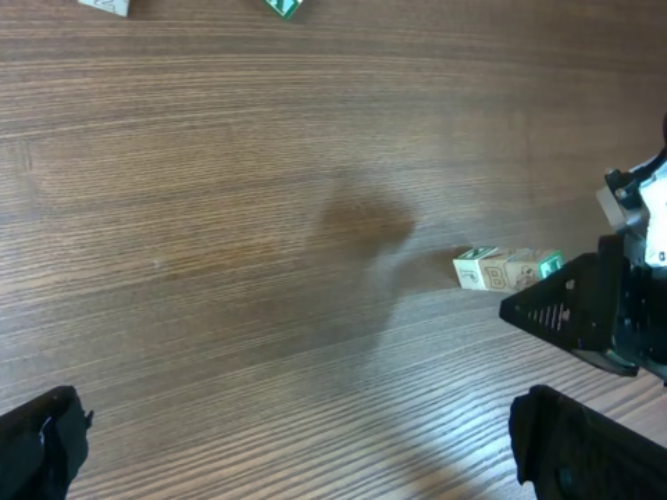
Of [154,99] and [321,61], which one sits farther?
[321,61]

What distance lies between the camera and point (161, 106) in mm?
308

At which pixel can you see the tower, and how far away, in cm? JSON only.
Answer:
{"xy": [506, 268], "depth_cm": 37.5}

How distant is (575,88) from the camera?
0.51 metres

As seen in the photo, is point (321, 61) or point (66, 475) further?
point (321, 61)

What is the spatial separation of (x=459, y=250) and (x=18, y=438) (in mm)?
396

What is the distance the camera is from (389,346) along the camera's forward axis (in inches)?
15.41

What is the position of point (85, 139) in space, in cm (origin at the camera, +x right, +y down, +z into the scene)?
(-16.3, -7.3, 28.6)

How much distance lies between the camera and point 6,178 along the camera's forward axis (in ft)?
0.87

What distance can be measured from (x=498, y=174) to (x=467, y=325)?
151mm

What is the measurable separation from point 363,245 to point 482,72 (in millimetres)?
216

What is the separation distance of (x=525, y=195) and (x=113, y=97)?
15.27 inches

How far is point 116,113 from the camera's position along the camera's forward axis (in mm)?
294

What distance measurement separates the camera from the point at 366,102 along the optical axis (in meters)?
0.38

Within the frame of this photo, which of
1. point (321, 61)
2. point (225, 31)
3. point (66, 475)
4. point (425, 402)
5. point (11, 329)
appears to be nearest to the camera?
point (66, 475)

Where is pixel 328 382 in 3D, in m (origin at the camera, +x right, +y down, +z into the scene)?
(-0.004, 0.107, 0.364)

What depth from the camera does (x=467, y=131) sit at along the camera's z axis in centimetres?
43.5

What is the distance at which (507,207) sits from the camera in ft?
1.50
